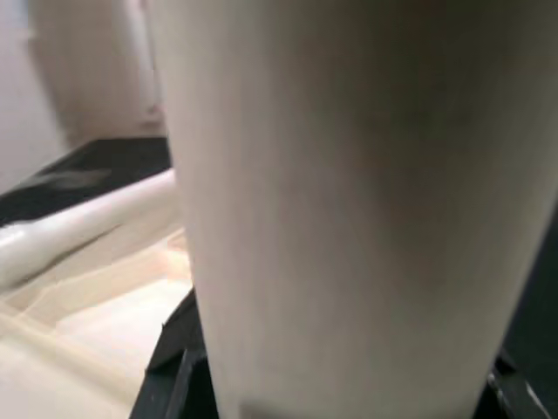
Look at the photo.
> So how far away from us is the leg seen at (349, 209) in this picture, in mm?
~43 millimeters
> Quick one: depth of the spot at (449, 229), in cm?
~4.4 centimeters
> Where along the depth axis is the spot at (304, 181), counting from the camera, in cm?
~4.4 centimeters
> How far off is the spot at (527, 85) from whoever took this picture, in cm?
~3.9 centimeters
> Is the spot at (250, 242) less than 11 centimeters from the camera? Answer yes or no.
yes
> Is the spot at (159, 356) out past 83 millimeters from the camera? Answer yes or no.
no
